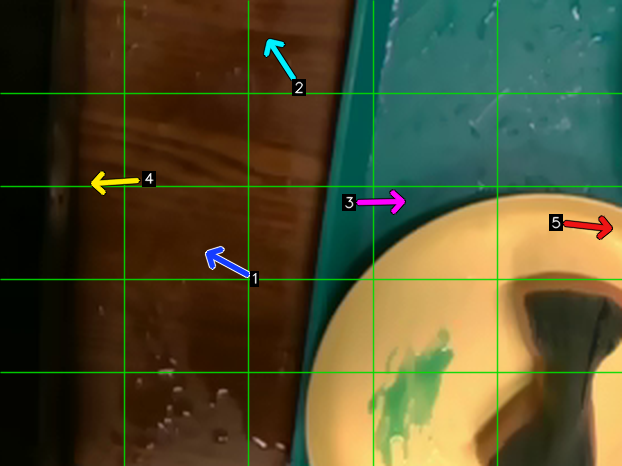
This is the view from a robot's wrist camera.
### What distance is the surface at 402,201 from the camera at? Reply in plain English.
300 mm from the camera.

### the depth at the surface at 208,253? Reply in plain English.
Its depth is about 311 mm.

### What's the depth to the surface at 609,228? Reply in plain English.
288 mm, roughly.

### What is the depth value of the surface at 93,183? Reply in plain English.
Depth: 310 mm.

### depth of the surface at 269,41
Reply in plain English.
I'd say 297 mm.

